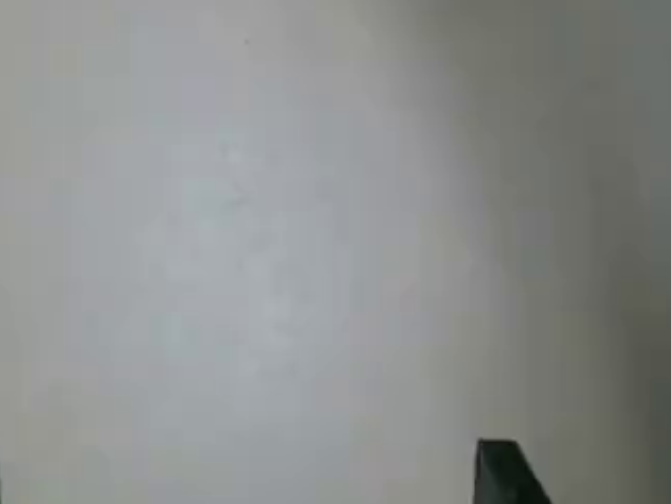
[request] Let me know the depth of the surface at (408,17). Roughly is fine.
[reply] In this image, the depth of the surface at (408,17) is roughly 514 millimeters.
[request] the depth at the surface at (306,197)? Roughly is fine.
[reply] The distance from the camera to the surface at (306,197) comes out to 550 millimeters.
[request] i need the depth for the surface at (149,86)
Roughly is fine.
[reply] The distance from the camera to the surface at (149,86) is 526 millimeters.
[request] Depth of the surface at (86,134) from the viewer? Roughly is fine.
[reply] The camera is separated from the surface at (86,134) by 535 millimeters.
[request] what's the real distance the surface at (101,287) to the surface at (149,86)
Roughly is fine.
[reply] The vector from the surface at (101,287) to the surface at (149,86) has a length of 147 millimeters.
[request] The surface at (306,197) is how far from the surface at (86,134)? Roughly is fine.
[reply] The actual distance between the surface at (86,134) and the surface at (306,197) is close to 154 millimeters.
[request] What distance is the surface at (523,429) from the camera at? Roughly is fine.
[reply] The picture puts the surface at (523,429) at a depth of 604 millimeters.
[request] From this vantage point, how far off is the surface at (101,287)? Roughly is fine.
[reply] The picture puts the surface at (101,287) at a depth of 569 millimeters.
